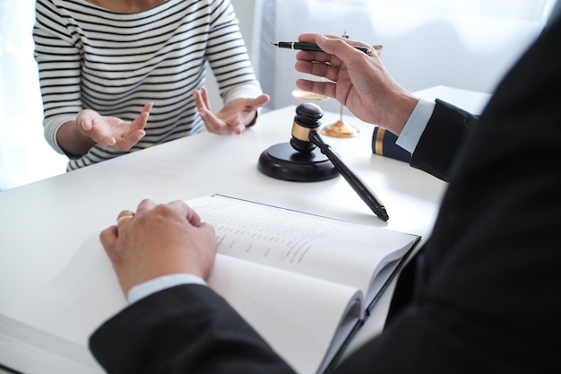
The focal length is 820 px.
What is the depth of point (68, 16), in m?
1.26
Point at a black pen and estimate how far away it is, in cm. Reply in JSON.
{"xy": [311, 47], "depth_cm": 105.2}
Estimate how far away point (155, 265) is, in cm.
68.6
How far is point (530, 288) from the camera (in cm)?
51.8
